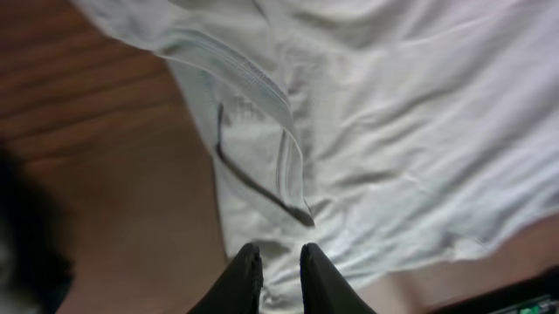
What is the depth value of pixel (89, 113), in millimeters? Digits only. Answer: 181
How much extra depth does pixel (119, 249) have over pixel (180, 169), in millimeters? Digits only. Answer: 34
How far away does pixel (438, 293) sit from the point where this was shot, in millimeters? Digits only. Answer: 349
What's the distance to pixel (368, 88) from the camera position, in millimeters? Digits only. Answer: 194
